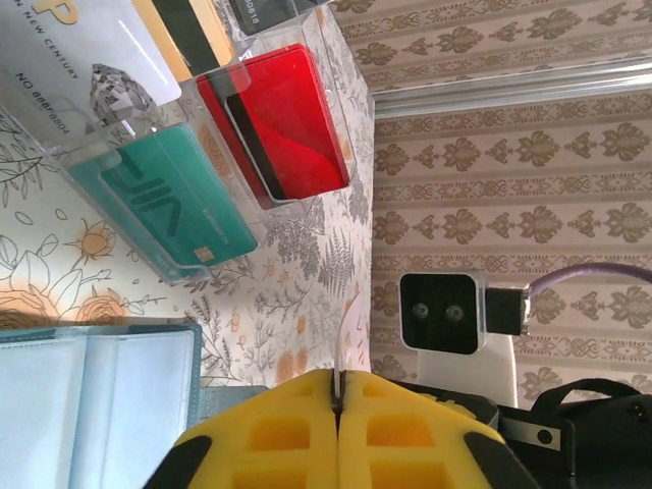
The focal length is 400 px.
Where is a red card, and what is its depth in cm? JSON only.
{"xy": [280, 122], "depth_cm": 20.4}
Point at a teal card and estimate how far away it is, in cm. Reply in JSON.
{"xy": [174, 204], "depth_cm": 19.6}
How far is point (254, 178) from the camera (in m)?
0.23
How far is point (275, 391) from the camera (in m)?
0.08
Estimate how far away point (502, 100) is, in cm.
74.4
